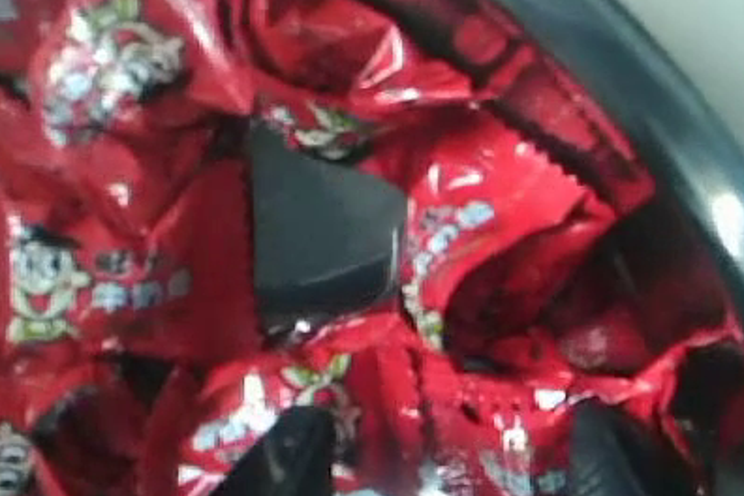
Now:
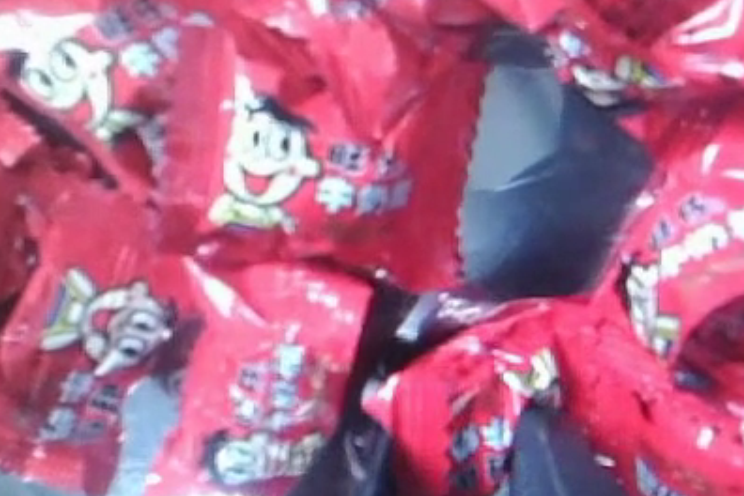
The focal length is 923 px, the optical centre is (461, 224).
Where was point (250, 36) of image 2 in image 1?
[27, 180]
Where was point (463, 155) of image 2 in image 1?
[241, 236]
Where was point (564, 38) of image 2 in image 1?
[275, 112]
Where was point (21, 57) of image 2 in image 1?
out of view
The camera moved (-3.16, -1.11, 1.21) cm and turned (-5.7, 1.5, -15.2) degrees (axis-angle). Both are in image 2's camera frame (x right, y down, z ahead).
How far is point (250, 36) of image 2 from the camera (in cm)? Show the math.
Match in image 1: (27, 180)
Lens distortion: small
Corrected for the turn = (27, 180) rotated by (5.7, -1.5, 15.2) degrees = (30, -32)
Parallax in x = 30 - 250 = -220 px
Pixels from centre = 30 - 461 = -431 px
Depth = (focal length * move right - pixels from centre * move ahead) / parallax = (923 * (-3.16) - (-431) * 1.21) / (-220) = (-2916.68 - (-521.51)) / (-220) = -2395.17 / (-220) = 10.9 cm
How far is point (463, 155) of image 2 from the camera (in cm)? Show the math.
Match in image 1: (241, 236)
Lens distortion: small
Corrected for the turn = (241, 236) rotated by (5.7, -1.5, 15.2) degrees = (231, 83)
Parallax in x = 231 - 463 = -232 px
Pixels from centre = 231 - 461 = -230 px
Depth = (focal length * move right - pixels from centre * move ahead) / parallax = (923 * (-3.16) - (-230) * 1.21) / (-232) = (-2916.68 - (-278.3)) / (-232) = -2638.38 / (-232) = 11.4 cm
